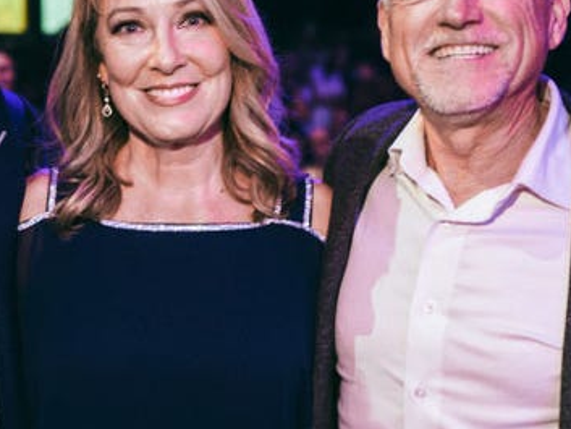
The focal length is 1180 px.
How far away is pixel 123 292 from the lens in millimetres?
1867

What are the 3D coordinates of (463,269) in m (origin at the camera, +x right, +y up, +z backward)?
(0.25, -0.08, -1.74)

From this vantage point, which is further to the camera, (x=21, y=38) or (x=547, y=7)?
(x=21, y=38)

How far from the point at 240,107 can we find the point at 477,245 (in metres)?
0.53

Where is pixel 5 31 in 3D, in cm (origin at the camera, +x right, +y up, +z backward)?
(-239, 157, -997)

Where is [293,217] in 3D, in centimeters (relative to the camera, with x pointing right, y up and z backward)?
(1, -1, -200)

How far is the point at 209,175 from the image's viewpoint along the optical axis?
205cm

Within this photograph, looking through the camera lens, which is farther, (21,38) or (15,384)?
(21,38)

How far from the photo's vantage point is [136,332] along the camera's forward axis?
5.99 ft

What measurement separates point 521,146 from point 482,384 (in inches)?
14.7

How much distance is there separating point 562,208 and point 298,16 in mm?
9597

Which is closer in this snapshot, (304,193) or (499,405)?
(499,405)

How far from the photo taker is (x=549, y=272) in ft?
5.64

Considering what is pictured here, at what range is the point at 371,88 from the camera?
8797 mm

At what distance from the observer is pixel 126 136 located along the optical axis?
7.00 ft

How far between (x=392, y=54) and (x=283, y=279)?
39 cm

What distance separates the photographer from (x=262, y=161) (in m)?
2.04

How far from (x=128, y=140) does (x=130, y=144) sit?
19mm

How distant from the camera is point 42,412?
6.00 feet

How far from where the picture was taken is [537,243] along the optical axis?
5.69 feet

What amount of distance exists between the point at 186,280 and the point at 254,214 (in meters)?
0.19

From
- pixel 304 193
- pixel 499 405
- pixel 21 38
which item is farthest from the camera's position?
pixel 21 38

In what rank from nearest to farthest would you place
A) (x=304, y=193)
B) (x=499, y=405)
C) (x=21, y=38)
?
(x=499, y=405) < (x=304, y=193) < (x=21, y=38)
